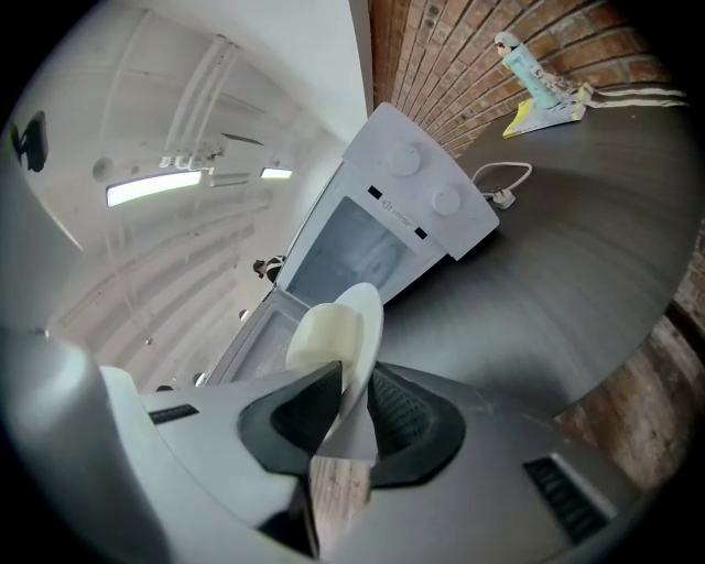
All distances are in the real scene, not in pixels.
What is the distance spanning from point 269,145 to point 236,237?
2786 millimetres

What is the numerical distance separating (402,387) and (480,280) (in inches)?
8.58

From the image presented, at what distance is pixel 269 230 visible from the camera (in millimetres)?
4828

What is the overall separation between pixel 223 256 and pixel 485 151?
5.50 meters

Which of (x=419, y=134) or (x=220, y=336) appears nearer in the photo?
(x=419, y=134)

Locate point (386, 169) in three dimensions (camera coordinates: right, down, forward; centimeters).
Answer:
(4.2, -14.9, 19.9)

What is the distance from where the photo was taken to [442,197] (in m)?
0.20

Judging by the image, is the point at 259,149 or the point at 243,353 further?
the point at 259,149

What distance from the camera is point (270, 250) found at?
5032 millimetres

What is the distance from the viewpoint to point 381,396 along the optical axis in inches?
3.37

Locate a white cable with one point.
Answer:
(503,201)

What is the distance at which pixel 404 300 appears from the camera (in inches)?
13.80

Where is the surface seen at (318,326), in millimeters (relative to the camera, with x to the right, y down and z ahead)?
(-26, 33, 114)

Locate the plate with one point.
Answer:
[369,313]

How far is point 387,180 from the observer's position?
209 millimetres

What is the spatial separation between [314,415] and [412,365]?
7.87 inches

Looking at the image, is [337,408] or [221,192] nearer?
[337,408]

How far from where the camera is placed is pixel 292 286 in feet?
1.41

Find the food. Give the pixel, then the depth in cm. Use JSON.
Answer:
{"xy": [321, 337], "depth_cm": 11.0}

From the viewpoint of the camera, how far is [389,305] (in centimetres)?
39.5
